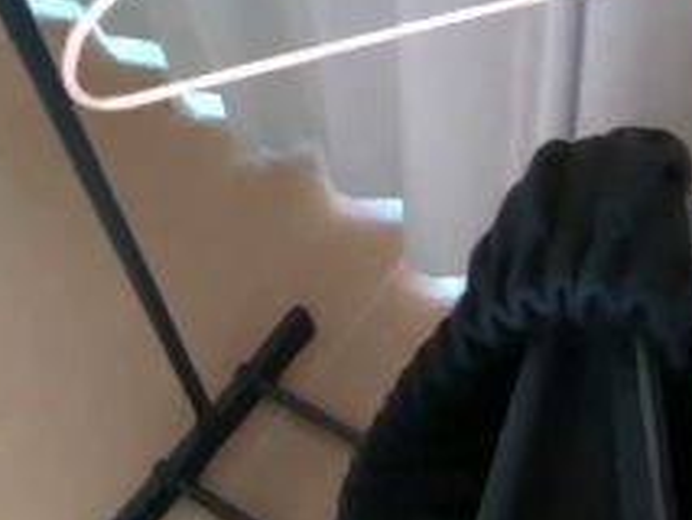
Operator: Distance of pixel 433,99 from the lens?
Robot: It's roughly 1.25 meters from the lens.
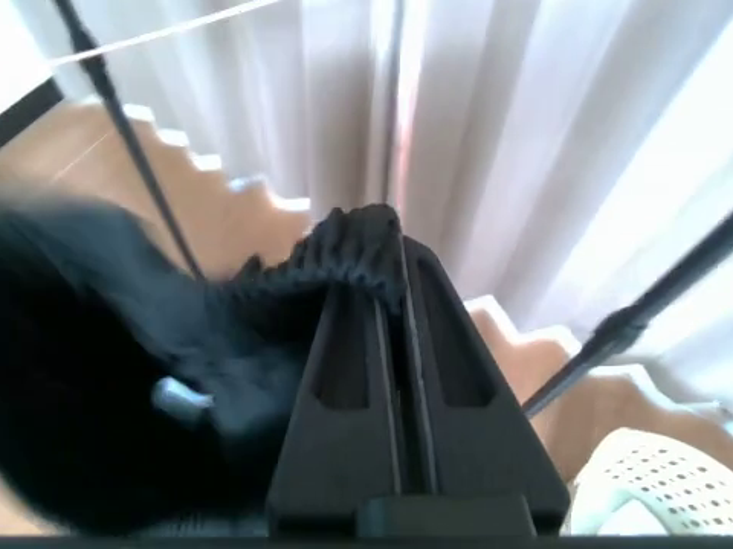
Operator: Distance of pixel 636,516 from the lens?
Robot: It's roughly 1.12 meters from the lens.
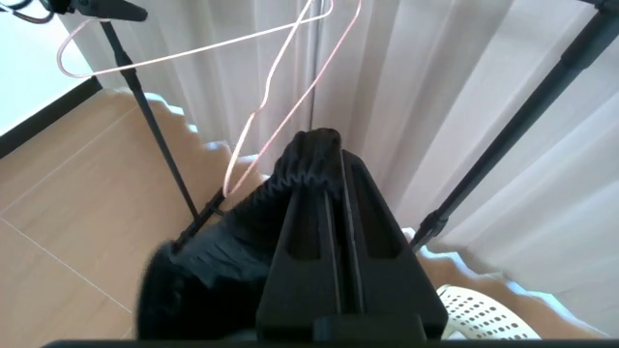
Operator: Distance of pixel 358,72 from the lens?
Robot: It's roughly 0.92 meters from the lens.
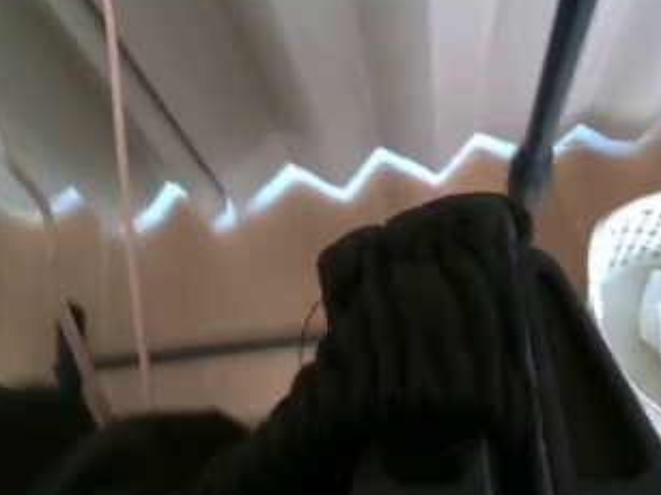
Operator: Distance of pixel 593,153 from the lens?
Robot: It's roughly 1.41 meters from the lens.
